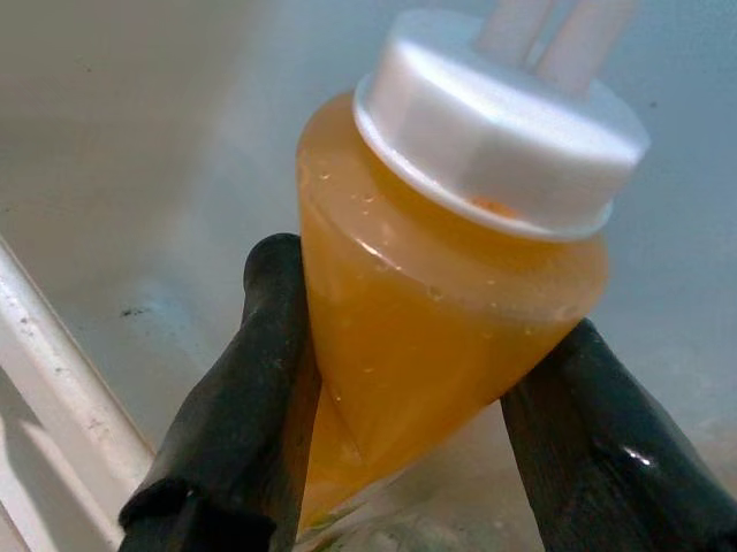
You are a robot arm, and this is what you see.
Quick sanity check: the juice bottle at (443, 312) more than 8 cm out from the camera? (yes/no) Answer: No
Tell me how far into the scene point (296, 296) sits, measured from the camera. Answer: Approximately 7 cm
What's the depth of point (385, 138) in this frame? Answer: Approximately 6 cm
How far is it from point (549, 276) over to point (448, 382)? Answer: Approximately 2 cm
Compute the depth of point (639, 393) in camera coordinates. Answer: Approximately 6 cm
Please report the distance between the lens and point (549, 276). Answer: Approximately 6 cm
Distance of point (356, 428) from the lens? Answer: Approximately 8 cm
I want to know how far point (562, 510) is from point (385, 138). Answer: Approximately 6 cm
